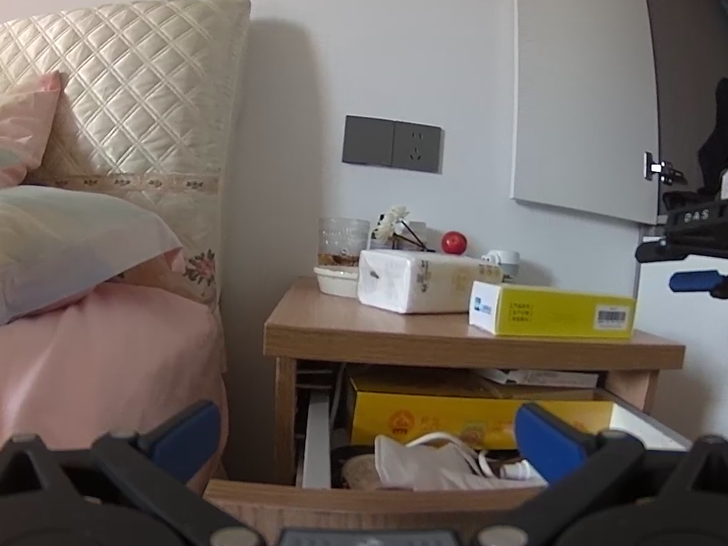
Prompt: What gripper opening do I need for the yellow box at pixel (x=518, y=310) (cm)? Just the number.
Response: 4.2

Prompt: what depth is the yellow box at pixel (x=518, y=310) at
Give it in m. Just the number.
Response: 0.367

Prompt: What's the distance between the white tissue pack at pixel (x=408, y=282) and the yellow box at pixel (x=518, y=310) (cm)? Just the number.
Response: 11.0

